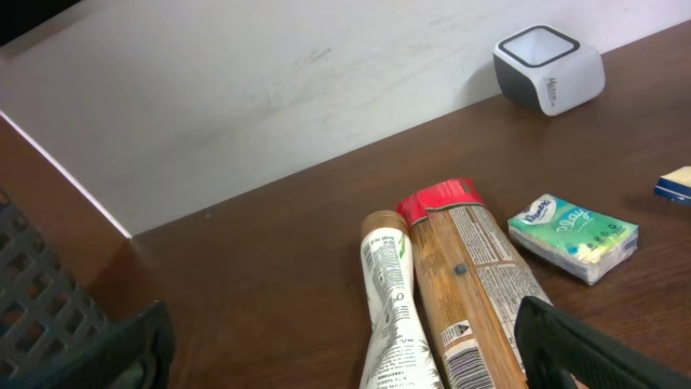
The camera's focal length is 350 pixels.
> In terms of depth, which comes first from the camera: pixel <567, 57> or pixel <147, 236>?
Pixel <567, 57>
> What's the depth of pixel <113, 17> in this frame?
Around 0.518 m
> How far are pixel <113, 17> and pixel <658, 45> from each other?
Around 0.793 m
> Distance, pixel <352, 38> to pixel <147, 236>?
Around 0.546 m
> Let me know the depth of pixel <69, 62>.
Around 0.551 m
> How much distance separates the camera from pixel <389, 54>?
Around 0.547 m
